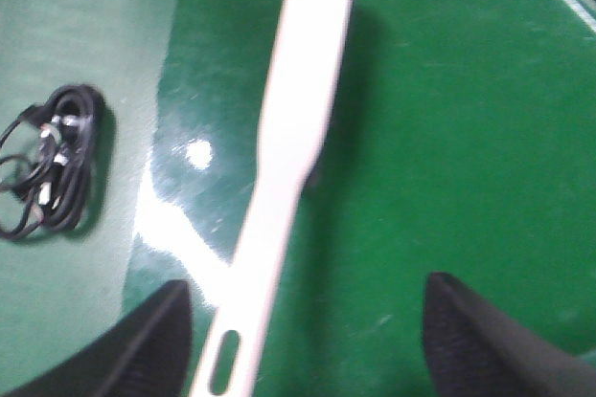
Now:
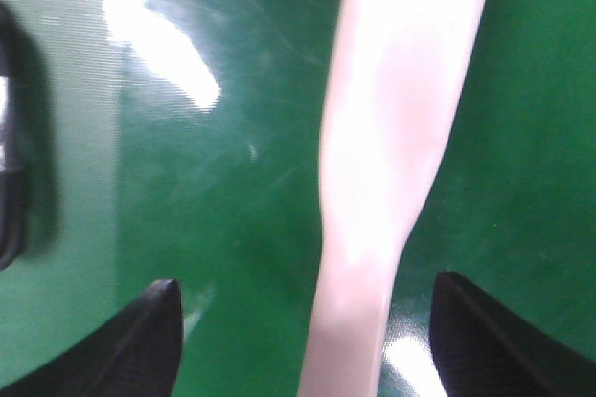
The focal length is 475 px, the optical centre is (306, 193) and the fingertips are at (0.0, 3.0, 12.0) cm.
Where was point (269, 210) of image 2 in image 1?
[236, 208]
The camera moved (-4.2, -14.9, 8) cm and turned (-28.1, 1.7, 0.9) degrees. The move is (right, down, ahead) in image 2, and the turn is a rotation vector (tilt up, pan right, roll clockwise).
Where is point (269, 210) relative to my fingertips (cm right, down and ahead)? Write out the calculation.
Same point in image 1: (236, 208)
Lens distortion: small
Without the rotation = (236, 208) rotated by (28.1, -1.7, -0.9) degrees = (211, -41)
Disparity in y = -41 - 210 = -251 px
Pixels from centre = -41 - 193 = -234 px
Depth = (focal length × move down - pixels from centre × move ahead) / disparity = (475 × (-14.9) - (-234) × 8) / (-251) = (-7077.5 - (-1872)) / (-251) = -5205.5 / (-251) = 20.7 cm
Right of the camera = (x - centre x) × depth / focal length = (269 - 306) × 20.7 / 475 = -1.6 cm
Down from the camera = (y - centre y) × depth / focal length = (210 - 193) × 20.7 / 475 = 0.7 cm
From the fingertips = (right, down, depth) - fingertips = (-1.6, 0.7, 20.7) - (0.0, 3.0, 12.0) = (-1.6, -2.3, 8.7) cm
Between the fingers? no
